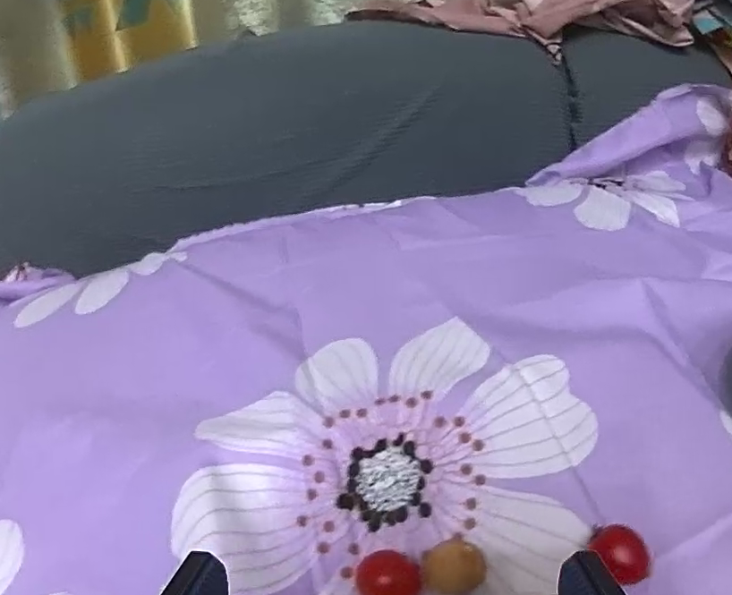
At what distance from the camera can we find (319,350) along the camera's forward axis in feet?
1.21

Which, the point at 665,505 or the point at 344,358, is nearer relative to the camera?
the point at 665,505

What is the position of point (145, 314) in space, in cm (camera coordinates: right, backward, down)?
(-19.0, -45.0, 0.8)

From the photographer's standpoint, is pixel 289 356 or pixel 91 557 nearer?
pixel 91 557

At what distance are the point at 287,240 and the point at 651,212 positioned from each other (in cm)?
36.7

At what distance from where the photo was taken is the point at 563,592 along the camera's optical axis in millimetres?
98

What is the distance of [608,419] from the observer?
0.27 meters

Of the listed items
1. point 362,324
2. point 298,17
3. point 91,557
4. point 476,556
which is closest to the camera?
point 476,556

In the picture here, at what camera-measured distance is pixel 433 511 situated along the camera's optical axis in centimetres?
25.3

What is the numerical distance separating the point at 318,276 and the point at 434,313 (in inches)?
4.89

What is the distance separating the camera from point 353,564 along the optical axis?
23.7 centimetres

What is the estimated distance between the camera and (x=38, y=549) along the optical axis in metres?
0.26

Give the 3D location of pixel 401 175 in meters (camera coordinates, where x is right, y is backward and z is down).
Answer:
(0.039, -0.628, -0.142)

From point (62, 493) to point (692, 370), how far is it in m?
0.41

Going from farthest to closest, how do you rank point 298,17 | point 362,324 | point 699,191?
point 298,17, point 699,191, point 362,324

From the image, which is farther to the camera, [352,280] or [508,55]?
[508,55]

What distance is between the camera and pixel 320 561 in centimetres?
23.8

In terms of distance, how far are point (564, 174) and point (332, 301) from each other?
36.9 cm

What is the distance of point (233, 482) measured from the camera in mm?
264

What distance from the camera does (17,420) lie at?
35.6 cm

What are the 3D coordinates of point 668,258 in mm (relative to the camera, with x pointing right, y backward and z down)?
(263, -436, -45)

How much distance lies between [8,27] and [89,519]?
93.5cm

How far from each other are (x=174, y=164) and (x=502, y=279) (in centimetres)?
38.7
